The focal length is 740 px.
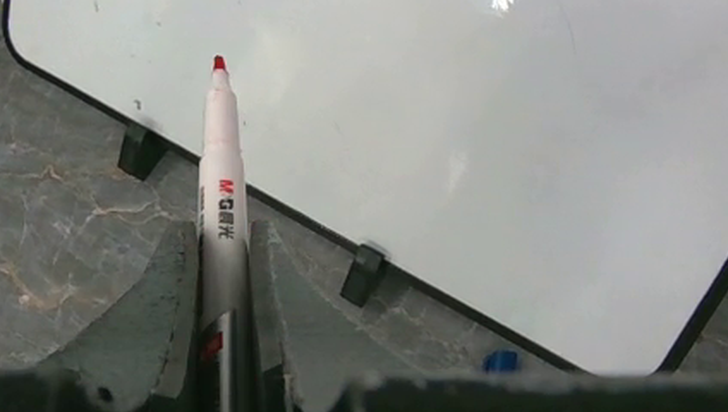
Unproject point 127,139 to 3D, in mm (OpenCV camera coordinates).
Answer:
(-137, -38, 413)

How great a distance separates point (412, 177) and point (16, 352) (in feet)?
0.80

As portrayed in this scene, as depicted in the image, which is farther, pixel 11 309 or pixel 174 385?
pixel 11 309

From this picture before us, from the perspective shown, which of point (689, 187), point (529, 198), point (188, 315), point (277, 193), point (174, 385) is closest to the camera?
point (174, 385)

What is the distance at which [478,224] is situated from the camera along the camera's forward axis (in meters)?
0.35

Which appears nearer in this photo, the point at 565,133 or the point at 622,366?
the point at 565,133

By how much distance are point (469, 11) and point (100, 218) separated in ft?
0.81

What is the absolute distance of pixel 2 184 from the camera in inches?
17.35

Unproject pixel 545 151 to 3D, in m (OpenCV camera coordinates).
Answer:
(0.073, -0.023, 0.322)

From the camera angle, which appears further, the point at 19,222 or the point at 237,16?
the point at 19,222

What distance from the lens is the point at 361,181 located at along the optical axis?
36.7 centimetres

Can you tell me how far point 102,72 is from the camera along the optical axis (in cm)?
42.2

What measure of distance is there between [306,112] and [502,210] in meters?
0.10

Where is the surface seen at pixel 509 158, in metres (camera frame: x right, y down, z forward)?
(0.060, -0.021, 0.330)

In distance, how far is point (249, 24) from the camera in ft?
1.20

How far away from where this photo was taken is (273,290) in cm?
10.3

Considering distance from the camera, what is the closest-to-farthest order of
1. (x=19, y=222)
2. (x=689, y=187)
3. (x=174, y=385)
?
(x=174, y=385)
(x=689, y=187)
(x=19, y=222)

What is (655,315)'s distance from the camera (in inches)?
12.73

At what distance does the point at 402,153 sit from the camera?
0.35m

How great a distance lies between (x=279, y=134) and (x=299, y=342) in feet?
0.98

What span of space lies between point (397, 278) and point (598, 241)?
0.361ft

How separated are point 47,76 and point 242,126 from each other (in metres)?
0.16

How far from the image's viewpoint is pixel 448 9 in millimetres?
319
